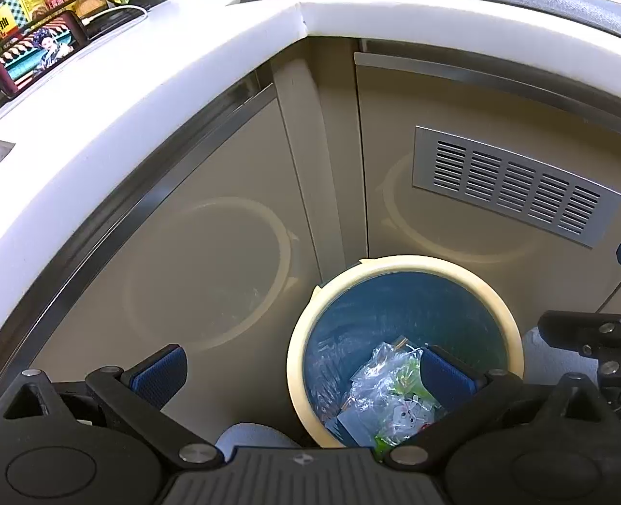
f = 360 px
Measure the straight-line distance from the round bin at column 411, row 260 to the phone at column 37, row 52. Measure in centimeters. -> Approximately 64.2 cm
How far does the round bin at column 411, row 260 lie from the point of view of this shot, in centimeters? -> Approximately 48.7 cm
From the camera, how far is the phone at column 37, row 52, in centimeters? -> Approximately 36.2 cm
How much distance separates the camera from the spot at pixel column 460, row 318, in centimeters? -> Approximately 50.6 cm
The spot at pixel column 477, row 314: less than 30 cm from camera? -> Nope
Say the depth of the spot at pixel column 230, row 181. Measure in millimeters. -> Approximately 293 mm
